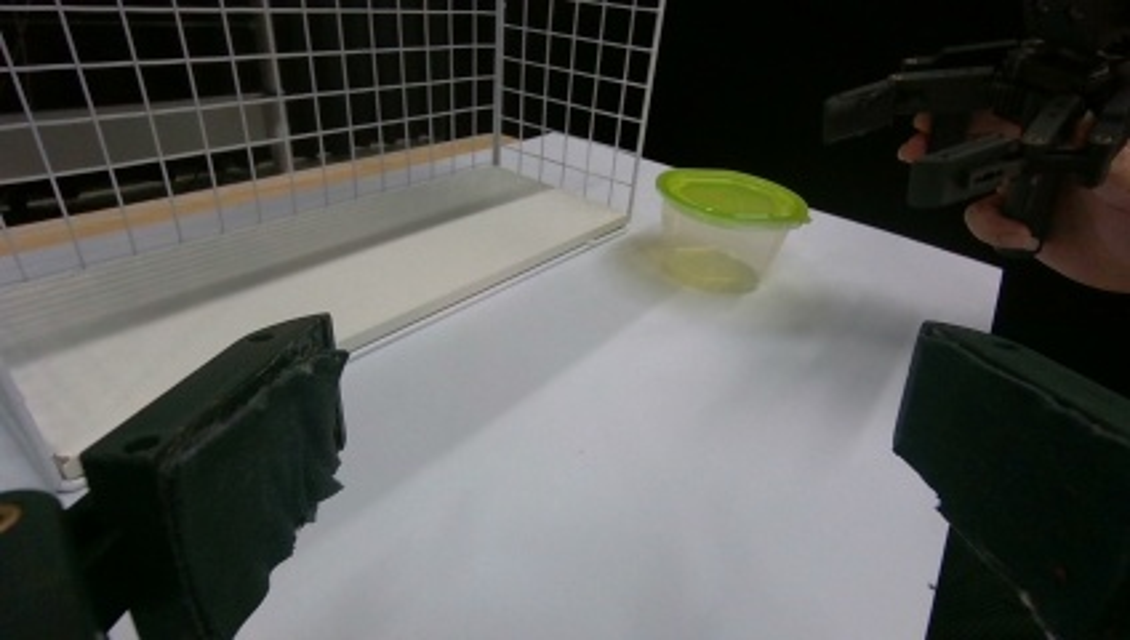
### how wide would u say the container at pixel 715,225 is
0.084 meters

### Roughly how far is the container at pixel 715,225 from the green lid at pixel 758,201 in the actual scene?
0.068 meters

